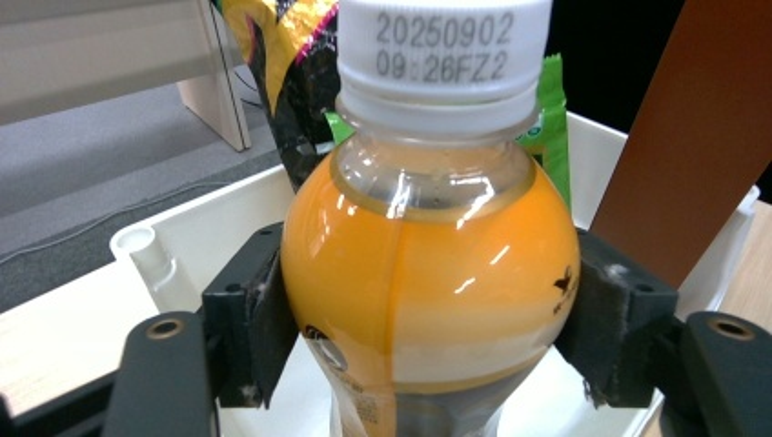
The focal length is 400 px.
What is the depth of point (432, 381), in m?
0.061
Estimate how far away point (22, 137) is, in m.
1.583
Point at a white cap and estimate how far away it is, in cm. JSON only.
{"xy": [443, 42], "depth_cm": 4.7}
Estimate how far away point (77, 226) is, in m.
1.207
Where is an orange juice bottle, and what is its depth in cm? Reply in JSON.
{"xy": [428, 274], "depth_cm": 5.6}
